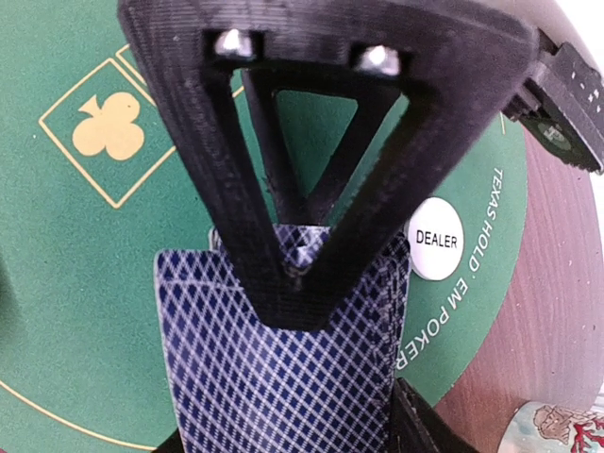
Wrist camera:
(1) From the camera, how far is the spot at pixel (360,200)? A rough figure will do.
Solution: around 0.06 m
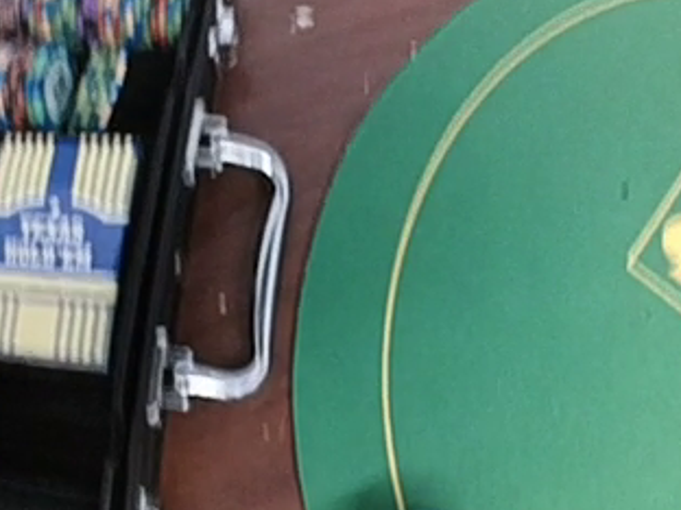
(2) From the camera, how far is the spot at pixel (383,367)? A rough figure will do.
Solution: around 0.28 m
